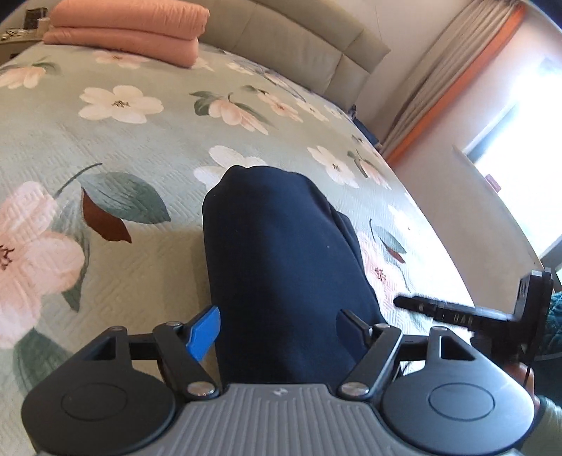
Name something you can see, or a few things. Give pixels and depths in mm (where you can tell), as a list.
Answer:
- floral bedspread [105, 147]: 311 mm
- bright window [519, 140]
- folded navy blue garment [281, 253]

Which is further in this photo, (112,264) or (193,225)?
(193,225)

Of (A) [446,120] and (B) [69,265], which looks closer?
(B) [69,265]

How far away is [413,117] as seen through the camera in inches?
61.33

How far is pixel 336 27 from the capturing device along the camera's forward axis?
1085mm

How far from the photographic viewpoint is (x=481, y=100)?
1.205 meters

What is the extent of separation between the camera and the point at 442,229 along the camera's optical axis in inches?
60.15

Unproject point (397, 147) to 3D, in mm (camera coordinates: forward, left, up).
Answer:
(1700, -872, 749)

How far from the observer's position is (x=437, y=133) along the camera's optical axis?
1523mm

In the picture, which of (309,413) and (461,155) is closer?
(309,413)

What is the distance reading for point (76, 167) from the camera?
10.33 inches

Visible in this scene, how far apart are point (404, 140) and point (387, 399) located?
201.2cm

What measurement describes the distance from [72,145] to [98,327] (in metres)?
0.281

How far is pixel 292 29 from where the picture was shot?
1039 mm

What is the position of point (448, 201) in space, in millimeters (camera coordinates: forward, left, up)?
(1495, -1141, 321)

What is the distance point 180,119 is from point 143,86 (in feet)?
0.554

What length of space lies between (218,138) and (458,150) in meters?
1.699

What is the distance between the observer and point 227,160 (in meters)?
0.459
